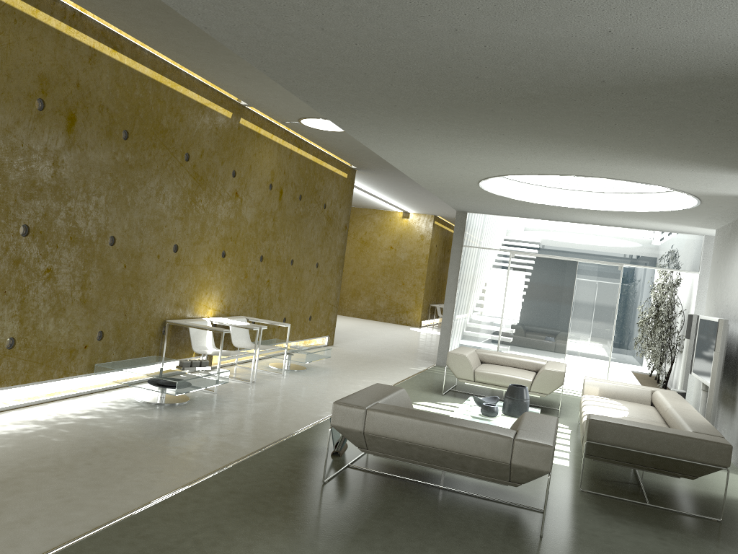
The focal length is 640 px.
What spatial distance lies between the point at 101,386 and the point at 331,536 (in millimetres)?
3546

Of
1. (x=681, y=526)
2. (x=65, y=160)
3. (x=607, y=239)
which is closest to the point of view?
(x=681, y=526)

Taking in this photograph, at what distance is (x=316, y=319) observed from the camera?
433 inches

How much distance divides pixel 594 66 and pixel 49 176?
4233 mm

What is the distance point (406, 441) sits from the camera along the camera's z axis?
4.21 metres

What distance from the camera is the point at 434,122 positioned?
4.97 meters

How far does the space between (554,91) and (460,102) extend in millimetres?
709

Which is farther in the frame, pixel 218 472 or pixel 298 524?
pixel 218 472

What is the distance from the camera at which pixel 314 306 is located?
1087cm

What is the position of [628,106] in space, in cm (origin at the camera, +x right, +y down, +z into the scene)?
(160, -105, 392)

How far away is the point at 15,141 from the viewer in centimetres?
487

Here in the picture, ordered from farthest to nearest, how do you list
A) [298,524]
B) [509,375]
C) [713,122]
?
[509,375] > [713,122] > [298,524]

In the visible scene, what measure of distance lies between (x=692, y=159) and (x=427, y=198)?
32.6 ft

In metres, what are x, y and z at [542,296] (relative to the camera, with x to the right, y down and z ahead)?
(2.87, 0.33, 10.57)

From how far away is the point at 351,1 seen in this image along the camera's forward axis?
291 cm

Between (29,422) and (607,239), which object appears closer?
(29,422)

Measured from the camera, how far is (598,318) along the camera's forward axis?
10.3 m

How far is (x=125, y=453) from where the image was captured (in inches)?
176

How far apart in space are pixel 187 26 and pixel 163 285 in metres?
2.74

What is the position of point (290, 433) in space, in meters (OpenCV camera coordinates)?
(-0.68, 1.36, 5.56)

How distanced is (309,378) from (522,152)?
4.15 meters

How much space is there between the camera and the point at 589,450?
5.08m

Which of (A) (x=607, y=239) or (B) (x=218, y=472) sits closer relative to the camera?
(B) (x=218, y=472)
